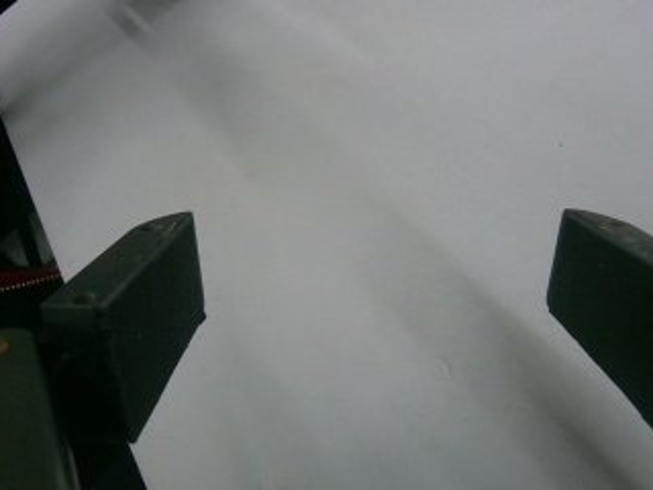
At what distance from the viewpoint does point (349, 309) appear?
154 mm

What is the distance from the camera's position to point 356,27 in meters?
0.23

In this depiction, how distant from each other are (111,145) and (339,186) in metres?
0.17

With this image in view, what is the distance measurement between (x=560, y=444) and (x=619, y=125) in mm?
106

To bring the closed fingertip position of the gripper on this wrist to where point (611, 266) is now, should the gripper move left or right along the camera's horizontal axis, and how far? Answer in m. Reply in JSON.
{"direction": "right", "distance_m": 0.039}

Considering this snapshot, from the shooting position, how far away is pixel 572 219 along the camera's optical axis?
90 millimetres

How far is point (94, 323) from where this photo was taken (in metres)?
0.07

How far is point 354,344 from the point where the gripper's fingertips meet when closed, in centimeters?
4.3

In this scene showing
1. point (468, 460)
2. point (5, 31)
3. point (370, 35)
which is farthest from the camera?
point (5, 31)

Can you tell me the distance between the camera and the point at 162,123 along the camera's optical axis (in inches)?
10.28

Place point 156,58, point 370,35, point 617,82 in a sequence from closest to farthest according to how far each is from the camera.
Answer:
point 617,82 < point 370,35 < point 156,58

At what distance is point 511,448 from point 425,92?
0.462 ft

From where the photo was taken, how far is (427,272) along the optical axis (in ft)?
0.49

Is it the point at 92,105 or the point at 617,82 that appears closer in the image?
the point at 617,82

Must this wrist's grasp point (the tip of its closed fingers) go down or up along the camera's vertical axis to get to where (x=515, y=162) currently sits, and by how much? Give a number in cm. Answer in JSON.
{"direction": "up", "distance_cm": 3.8}

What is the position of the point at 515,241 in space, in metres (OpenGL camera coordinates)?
(0.061, 0.001, -0.141)

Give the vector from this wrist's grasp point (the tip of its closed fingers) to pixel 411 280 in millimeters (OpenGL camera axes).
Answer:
(16, -4, -38)

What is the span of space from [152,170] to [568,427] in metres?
0.22

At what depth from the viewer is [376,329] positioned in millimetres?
146

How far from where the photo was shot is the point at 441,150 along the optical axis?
0.17 metres

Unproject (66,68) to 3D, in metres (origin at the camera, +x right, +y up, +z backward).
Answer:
(-0.204, 0.139, -0.355)

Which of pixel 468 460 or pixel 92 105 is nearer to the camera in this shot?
pixel 468 460

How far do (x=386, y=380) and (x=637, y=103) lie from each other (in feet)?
0.42

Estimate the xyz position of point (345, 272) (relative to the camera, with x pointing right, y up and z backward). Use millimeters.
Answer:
(7, -10, -162)

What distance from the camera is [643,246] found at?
0.08 m

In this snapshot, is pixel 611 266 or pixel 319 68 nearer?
pixel 611 266

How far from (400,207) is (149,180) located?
143mm
